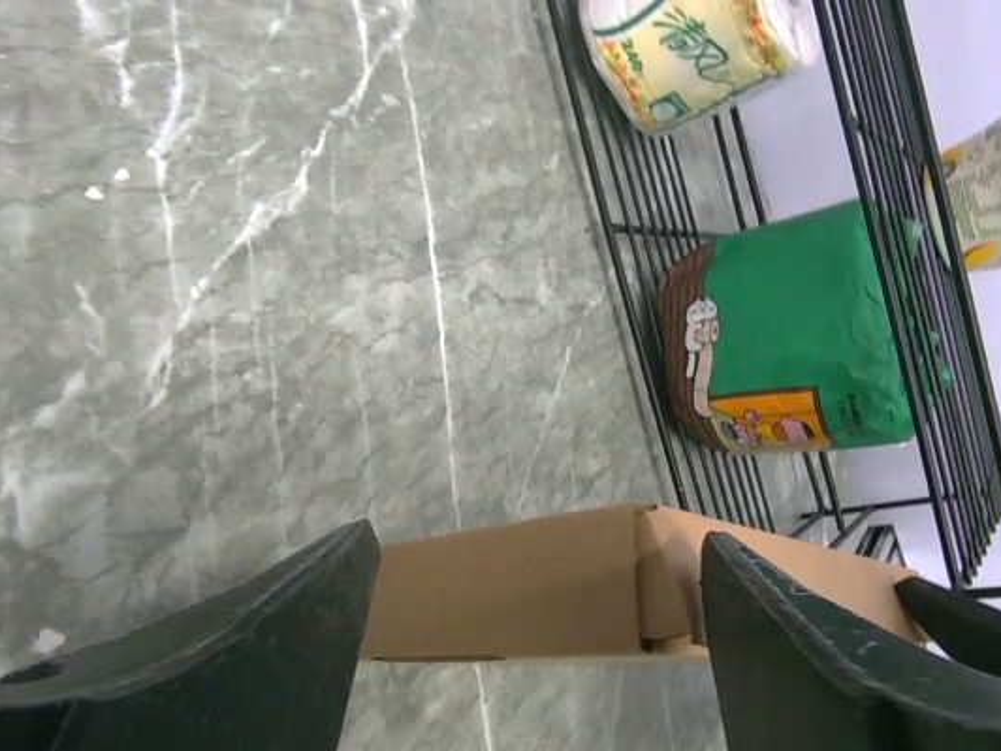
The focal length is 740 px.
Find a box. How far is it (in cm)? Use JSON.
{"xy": [597, 584], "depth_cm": 15.4}
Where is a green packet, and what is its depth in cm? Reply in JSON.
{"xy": [778, 334], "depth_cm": 35.4}
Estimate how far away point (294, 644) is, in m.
0.106
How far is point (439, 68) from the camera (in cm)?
32.2
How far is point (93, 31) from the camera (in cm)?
21.0
